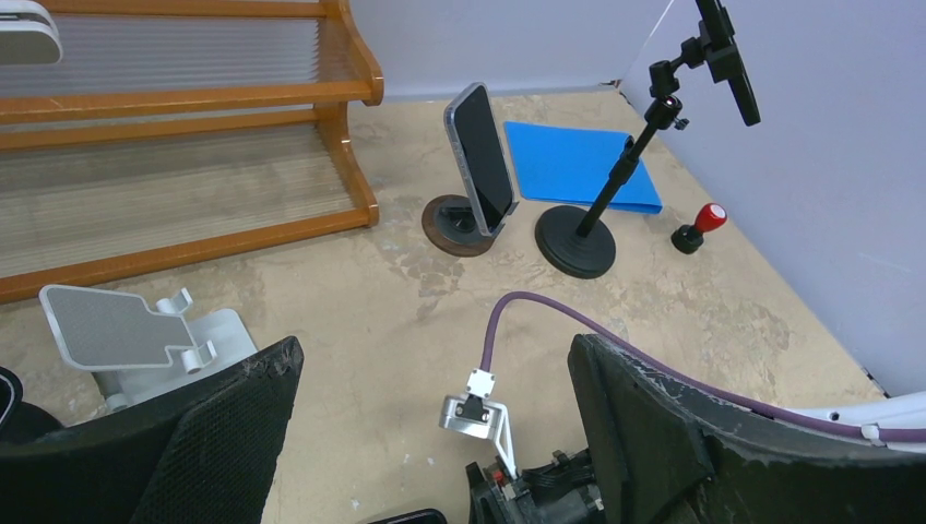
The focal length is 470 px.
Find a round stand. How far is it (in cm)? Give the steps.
Pixel: (580, 255)
Edges: (539, 218), (611, 266)
Size in pixels = sqrt((611 - 539)**2 + (266 - 218)**2) = 87 px
Actual size ~ 11.0 cm
Depth = focal length * actual size / size in pixels = 470 * 11.0 / 87 = 59.4 cm
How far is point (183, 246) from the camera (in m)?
0.439
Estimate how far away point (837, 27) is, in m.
0.632
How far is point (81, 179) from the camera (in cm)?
46.0
